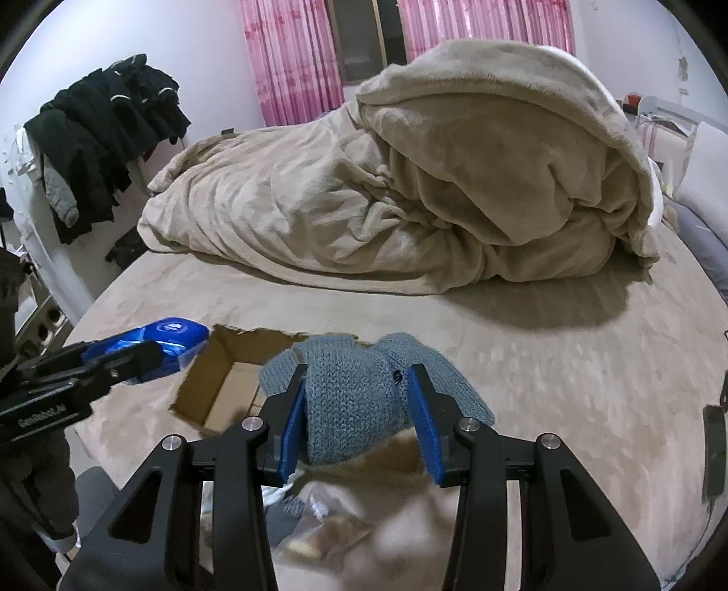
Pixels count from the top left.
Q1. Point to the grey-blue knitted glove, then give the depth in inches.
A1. <350, 391>, 4.5in

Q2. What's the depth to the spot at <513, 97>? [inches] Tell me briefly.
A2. In camera coordinates, the spot at <513, 97> has a depth of 6.7in.

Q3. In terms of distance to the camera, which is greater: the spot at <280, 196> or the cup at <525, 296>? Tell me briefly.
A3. I'd need a view that shows the cup, and this one doesn't.

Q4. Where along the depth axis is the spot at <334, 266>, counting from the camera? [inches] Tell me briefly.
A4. Measured from the camera, the spot at <334, 266> is 17.3in away.

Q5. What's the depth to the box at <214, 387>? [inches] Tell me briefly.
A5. Seen from the camera, the box at <214, 387> lies at a depth of 11.9in.

